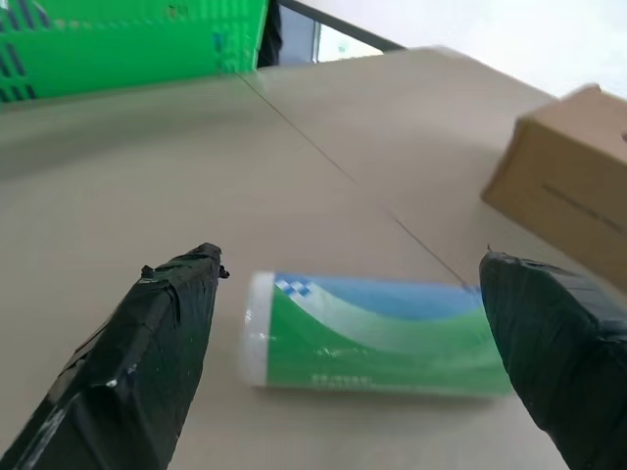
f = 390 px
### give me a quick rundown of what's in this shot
A green and blue package lies on a pale tabletop between two black-wrapped gripper fingers, with a brown cardboard box on the right and a green plastic basket at the back left.

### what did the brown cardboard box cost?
Can't tell from a photo

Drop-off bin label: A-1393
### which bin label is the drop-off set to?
The drop-off bin label is A-1393.

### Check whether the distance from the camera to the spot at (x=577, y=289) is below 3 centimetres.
no

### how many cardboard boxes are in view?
Just one

